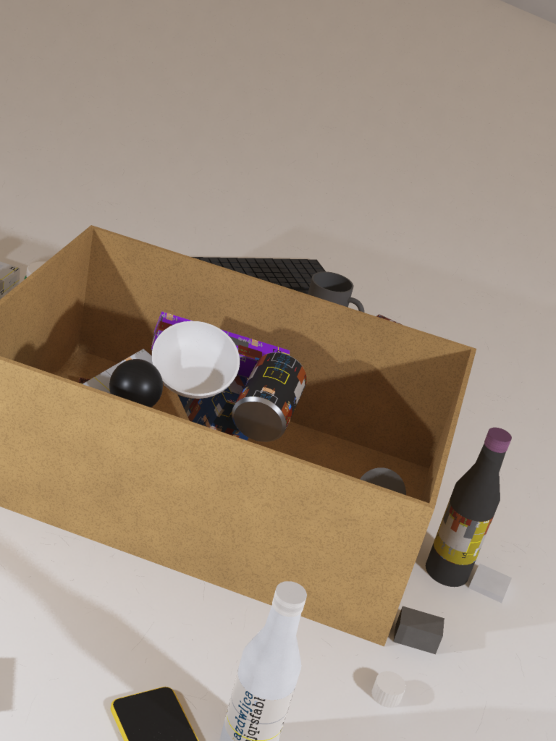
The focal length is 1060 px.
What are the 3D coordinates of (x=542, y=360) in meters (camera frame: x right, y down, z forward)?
(0.499, -0.020, 2.004)

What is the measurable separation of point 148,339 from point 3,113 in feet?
3.584

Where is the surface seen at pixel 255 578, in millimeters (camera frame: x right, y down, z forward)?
(-28, 255, 1300)

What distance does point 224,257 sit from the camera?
2.095 meters

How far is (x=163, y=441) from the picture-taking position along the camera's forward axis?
1.239 m

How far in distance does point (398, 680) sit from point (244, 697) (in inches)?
9.67

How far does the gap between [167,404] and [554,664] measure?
26.51 inches

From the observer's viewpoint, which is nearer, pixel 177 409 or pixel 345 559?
pixel 345 559

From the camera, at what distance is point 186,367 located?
1.421m

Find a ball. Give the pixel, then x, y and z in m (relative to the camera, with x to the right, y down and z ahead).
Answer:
[137, 382], at (-0.172, 0.015, 1.295)

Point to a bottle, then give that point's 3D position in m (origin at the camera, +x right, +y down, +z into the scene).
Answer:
(468, 514), at (0.242, 0.183, 1.348)

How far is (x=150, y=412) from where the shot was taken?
4.020ft

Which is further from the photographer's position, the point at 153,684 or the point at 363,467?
the point at 363,467

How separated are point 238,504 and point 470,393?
2.344 ft

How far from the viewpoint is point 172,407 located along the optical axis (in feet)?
5.323

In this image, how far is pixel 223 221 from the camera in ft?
7.339

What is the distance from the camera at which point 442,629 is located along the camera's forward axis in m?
1.292

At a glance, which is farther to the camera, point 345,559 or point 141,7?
point 141,7

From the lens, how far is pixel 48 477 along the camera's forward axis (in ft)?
4.317
